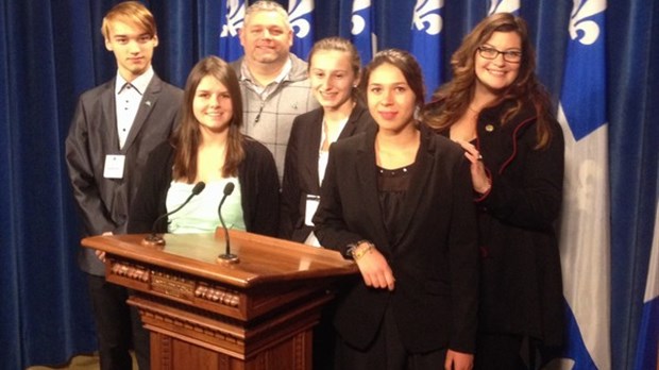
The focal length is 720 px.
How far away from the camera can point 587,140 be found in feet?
9.10

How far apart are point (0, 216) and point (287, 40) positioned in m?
1.80

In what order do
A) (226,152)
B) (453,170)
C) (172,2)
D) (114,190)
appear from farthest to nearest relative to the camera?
(172,2), (114,190), (226,152), (453,170)

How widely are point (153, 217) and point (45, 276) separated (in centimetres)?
168

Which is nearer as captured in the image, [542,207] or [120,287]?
[542,207]

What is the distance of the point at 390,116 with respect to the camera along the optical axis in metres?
1.99

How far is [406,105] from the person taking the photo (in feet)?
6.56

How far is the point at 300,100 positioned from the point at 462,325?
4.18 ft

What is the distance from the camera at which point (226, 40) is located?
11.7 feet

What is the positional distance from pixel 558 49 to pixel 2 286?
2.90 m

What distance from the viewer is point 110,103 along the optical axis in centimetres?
303

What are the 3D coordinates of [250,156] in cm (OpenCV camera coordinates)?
(-27, -10, 246)

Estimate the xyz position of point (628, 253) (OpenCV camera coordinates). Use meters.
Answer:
(1.18, 0.27, 2.83)

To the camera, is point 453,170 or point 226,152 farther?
point 226,152

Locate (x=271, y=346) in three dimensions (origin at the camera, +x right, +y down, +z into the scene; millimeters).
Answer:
(-150, 417, 1860)

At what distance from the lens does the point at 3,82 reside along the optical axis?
3.51 m

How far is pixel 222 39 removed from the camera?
3590 mm

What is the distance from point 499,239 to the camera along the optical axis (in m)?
2.28

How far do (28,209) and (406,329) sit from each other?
8.12ft

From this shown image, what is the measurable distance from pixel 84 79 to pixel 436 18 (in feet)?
6.16

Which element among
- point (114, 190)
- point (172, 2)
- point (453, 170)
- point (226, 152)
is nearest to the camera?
point (453, 170)

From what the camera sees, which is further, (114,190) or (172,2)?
(172,2)

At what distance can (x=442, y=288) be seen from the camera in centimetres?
201
